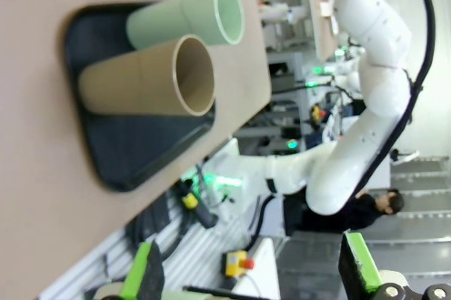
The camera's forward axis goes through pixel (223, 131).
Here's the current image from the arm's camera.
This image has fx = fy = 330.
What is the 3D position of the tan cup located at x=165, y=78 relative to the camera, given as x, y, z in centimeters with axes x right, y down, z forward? (-5.5, -5.1, 31.4)
